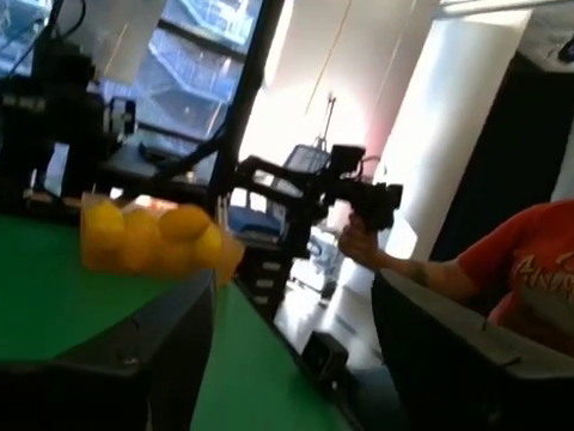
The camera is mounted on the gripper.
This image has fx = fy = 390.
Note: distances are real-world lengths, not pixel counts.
How far from pixel (x=181, y=92) is pixel (x=438, y=133)? Tell me briefly.
Pixel (x=438, y=133) and pixel (x=181, y=92) sit about 1.95 metres from each other.
Depth of pixel (x=181, y=92) from the viewer? Use a full sentence.
In this image, the depth of pixel (x=181, y=92) is roughly 2.38 metres.
How far into the scene is pixel (x=438, y=133), counting from the camera? Tell me briefly.
The range from the camera to pixel (x=438, y=133) is 3.07 metres.
how far is it pixel (x=173, y=36) to pixel (x=46, y=339)
Tell me briefly.
Pixel (x=173, y=36) and pixel (x=46, y=339) sit about 2.30 metres from each other.
I want to know how far pixel (x=516, y=92) is from pixel (x=24, y=352). Use a full sentence.
The real-world distance between pixel (x=516, y=92) and pixel (x=24, y=352) is approximately 3.64 metres.
Could you estimate how far pixel (x=516, y=92) is from the camera? Use a full sentence.
In this image, the depth of pixel (x=516, y=92) is roughly 3.15 metres.
Depth of pixel (x=389, y=328) from the viewer? Tell me briefly.
The depth of pixel (x=389, y=328) is 0.10 metres.
